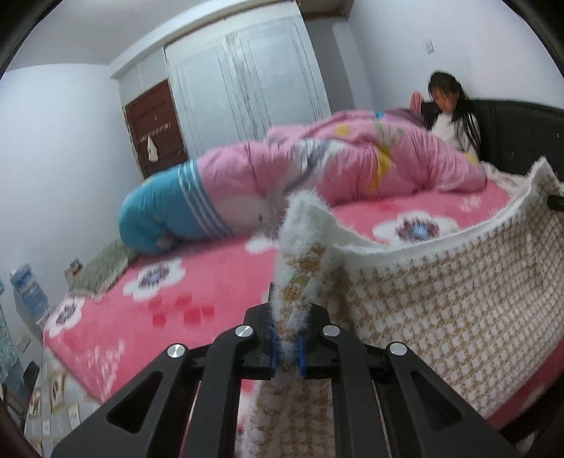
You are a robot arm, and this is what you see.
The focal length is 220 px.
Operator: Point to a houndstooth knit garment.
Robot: (440, 299)
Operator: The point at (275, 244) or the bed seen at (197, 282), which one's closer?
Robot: the bed seen at (197, 282)
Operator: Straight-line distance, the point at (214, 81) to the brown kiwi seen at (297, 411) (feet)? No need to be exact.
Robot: I can't answer that: there isn't a brown kiwi in the photo.
